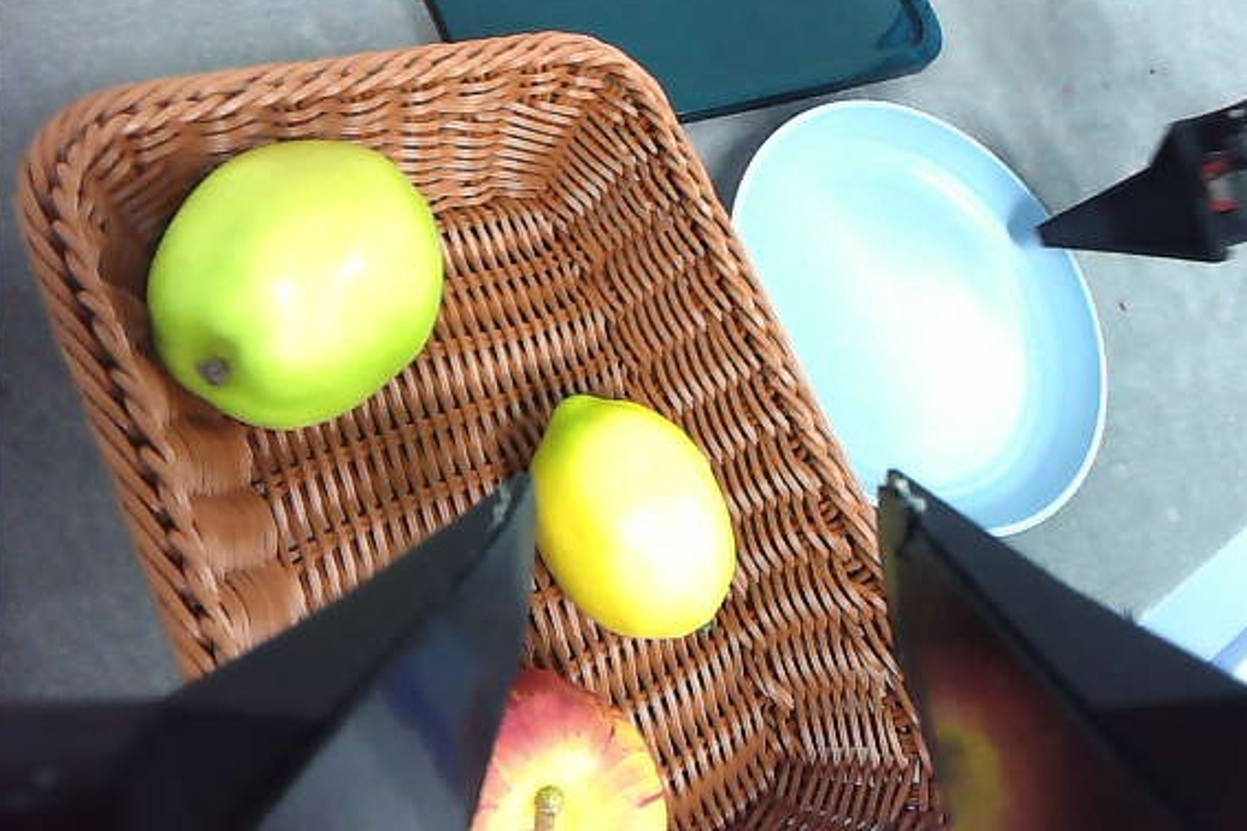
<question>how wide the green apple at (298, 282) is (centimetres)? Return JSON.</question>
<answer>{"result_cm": 7.9}</answer>
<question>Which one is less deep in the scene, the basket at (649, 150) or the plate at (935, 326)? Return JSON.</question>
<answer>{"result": "basket"}</answer>
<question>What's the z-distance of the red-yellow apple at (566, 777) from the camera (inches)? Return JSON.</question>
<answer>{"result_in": 9.5}</answer>
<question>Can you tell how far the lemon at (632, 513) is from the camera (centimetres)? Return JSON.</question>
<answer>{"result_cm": 28.9}</answer>
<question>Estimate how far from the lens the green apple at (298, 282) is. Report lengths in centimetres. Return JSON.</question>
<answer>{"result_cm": 25.4}</answer>
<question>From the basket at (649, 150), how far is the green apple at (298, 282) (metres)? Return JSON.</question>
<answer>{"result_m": 0.140}</answer>
